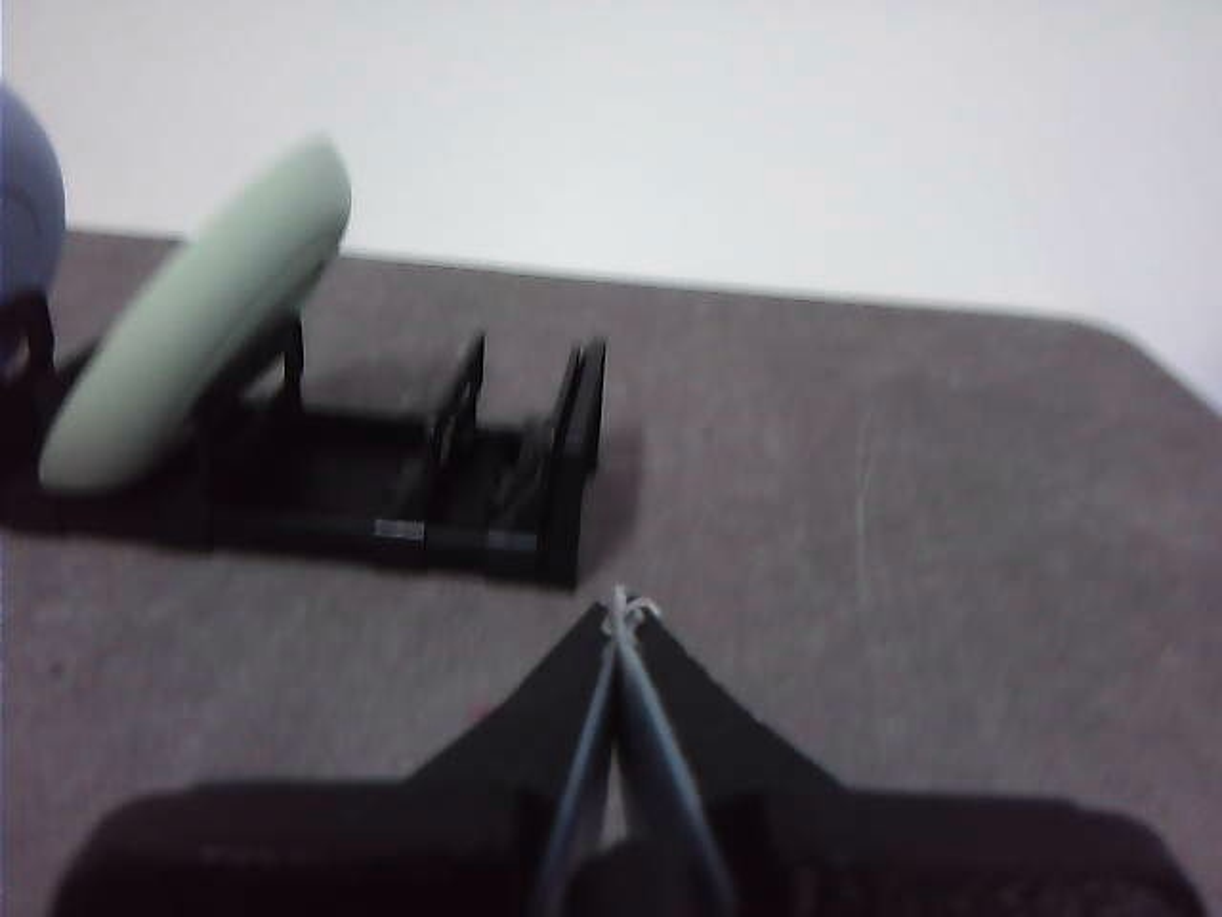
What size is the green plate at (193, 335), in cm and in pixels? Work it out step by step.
Physical span ≈ 18.2 cm
Opposite edges: (48, 487), (342, 163)
Apparent span = sqrt((342 - 48)^2 + (487 - 163)^2) = 438 px
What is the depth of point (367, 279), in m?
0.715
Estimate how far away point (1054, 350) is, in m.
0.705
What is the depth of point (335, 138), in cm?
73.6
